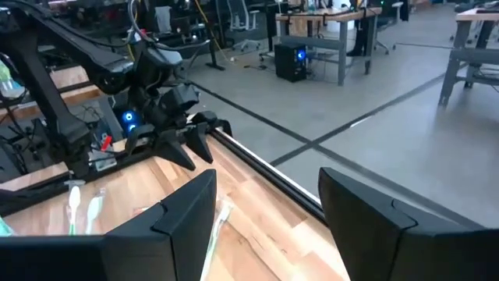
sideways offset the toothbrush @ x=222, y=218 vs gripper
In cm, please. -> left 6.1 cm
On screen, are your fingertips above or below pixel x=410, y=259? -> above
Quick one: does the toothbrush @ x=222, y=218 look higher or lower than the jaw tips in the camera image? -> lower
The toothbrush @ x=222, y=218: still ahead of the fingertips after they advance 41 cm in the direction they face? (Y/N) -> N
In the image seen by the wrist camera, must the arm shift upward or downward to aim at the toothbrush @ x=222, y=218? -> down
